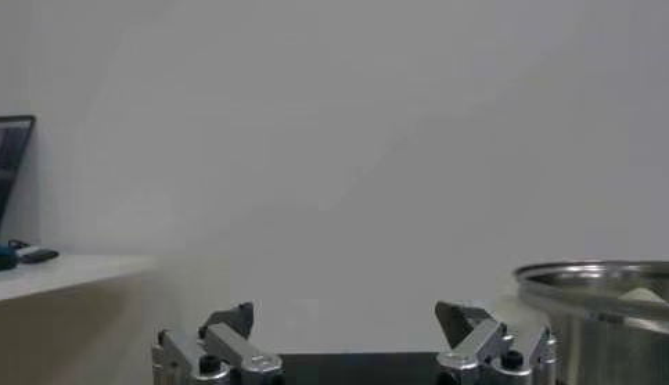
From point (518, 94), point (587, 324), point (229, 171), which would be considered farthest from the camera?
point (229, 171)

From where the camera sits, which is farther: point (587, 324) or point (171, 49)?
point (171, 49)

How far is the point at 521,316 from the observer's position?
347 mm

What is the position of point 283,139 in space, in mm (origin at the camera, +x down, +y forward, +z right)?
(-81, 700, -79)

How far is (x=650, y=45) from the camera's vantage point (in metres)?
0.645

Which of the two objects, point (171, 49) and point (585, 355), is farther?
point (171, 49)

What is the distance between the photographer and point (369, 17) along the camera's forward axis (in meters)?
0.689

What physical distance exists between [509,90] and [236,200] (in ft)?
1.433

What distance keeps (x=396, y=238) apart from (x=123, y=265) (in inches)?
15.15

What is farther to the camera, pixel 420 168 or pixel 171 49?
pixel 171 49

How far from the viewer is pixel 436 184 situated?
67.4 cm

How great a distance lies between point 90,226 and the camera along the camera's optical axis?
0.733 metres

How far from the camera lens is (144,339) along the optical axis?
2.368ft

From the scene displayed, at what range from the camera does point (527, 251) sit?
0.659 metres

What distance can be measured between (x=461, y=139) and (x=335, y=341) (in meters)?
0.356

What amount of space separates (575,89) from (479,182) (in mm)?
186

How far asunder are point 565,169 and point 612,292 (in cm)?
21.9

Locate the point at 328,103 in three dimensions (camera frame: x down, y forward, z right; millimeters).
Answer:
(-135, 693, -9)

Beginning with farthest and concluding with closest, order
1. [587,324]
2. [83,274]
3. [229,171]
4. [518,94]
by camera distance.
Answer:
[229,171] → [518,94] → [83,274] → [587,324]

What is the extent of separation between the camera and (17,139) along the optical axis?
732 millimetres

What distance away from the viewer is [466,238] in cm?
66.8

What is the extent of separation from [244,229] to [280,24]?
12.62 inches

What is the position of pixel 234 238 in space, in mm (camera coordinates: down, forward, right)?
(72, 706, -156)
